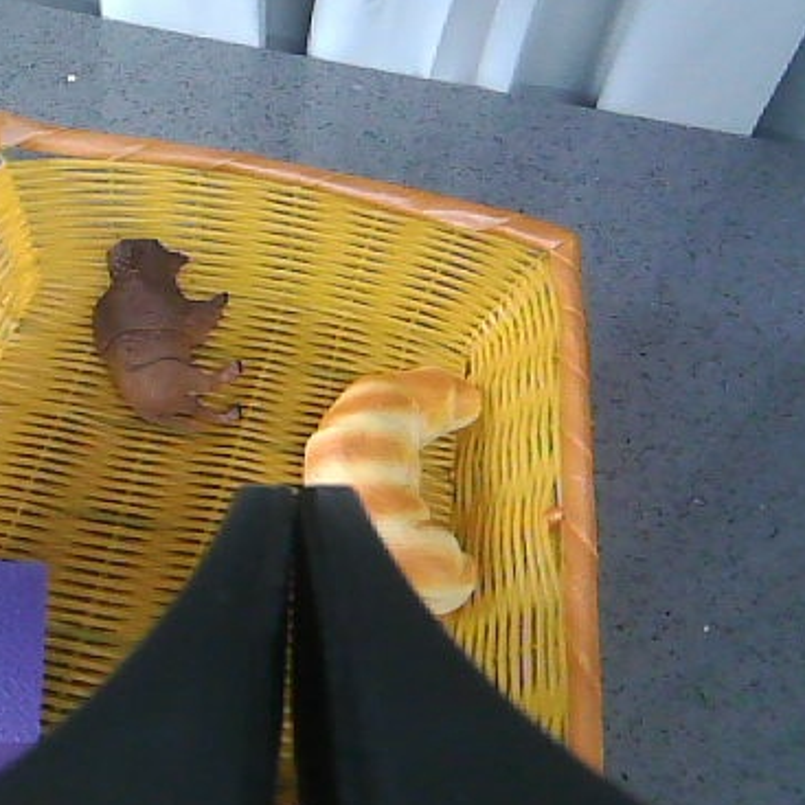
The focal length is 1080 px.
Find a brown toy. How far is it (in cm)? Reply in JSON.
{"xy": [148, 325], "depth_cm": 47.3}
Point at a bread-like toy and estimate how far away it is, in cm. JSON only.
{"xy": [371, 435], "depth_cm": 44.1}
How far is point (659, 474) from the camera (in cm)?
50.4
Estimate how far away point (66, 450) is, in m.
0.462
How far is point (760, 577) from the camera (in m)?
0.477
